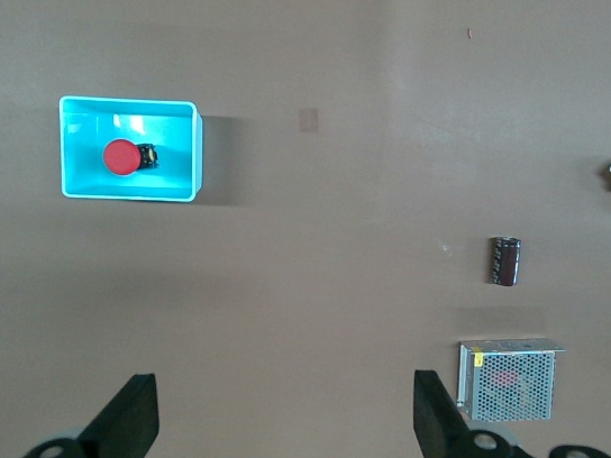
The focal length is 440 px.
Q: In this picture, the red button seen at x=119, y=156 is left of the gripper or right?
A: left
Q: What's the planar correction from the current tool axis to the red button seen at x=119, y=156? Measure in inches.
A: 7.8 in left; 4.0 in up
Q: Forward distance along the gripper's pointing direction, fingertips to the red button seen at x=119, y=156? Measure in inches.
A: ~12.0 in
